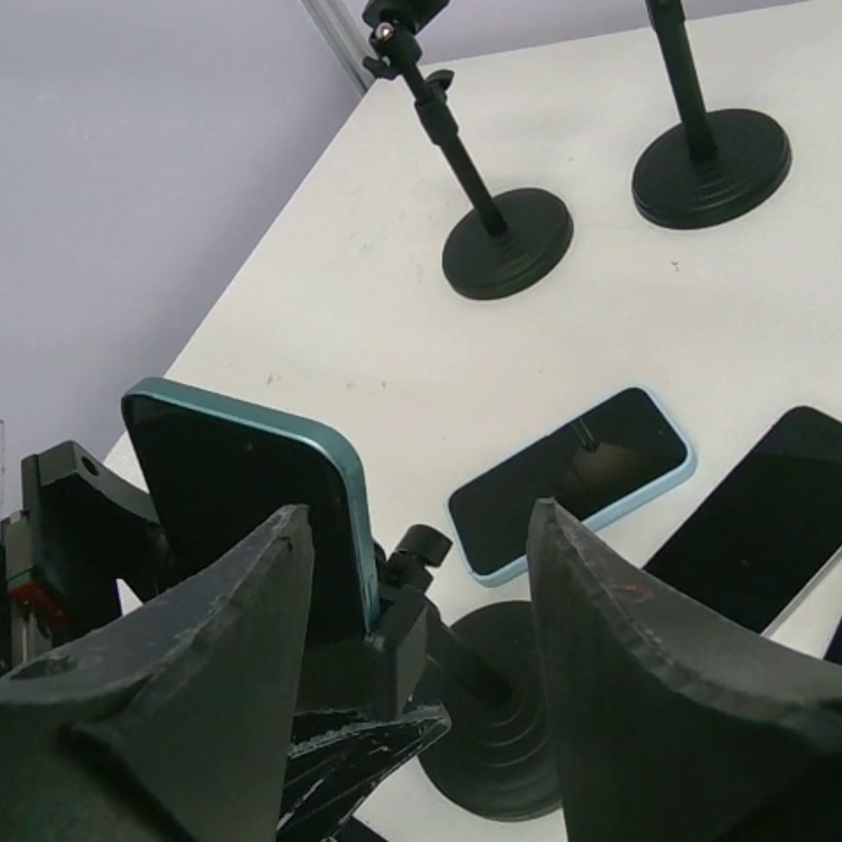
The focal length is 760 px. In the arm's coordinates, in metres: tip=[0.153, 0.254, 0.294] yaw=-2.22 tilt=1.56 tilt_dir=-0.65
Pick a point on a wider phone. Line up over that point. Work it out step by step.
Wider phone: pixel (765, 534)
Spot straight below the gripper: (733, 807)
Error right in the image: about 0.048 m
Error up in the image: about 0.125 m
Image right, in the arm's axes = (cos(yaw), sin(yaw)) = (cos(-2.22), sin(-2.22)) = (-0.605, -0.797)
Image up, in the arm's axes = (-sin(yaw), cos(yaw)) = (0.797, -0.605)
Move = error right * image right + error up * image up = 0.048 * (-0.605, -0.797) + 0.125 * (0.797, -0.605) = (0.071, -0.114) m
Target = tip + move = (0.153, 0.254) + (0.071, -0.114) = (0.224, 0.140) m
Length of the move = sqrt(0.071^2 + (-0.114)^2) = 0.134 m
Already lined up (within 0.02 m)? 0.134 >= 0.02, so no
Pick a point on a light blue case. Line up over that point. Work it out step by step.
Light blue case: pixel (658, 486)
Spot straight below the gripper: (733, 807)
Error right in the image: about 0.000 m
Error up in the image: about 0.170 m
Image right, in the arm's axes = (cos(yaw), sin(yaw)) = (cos(-2.22), sin(-2.22)) = (-0.605, -0.797)
Image up, in the arm's axes = (-sin(yaw), cos(yaw)) = (0.797, -0.605)
Move = error right * image right + error up * image up = 0.000 * (-0.605, -0.797) + 0.170 * (0.797, -0.605) = (0.135, -0.103) m
Target = tip + move = (0.153, 0.254) + (0.135, -0.103) = (0.288, 0.151) m
Length of the move = sqrt(0.135^2 + (-0.103)^2) = 0.170 m
Already lined up (within 0.02 m)? 0.170 >= 0.02, so no
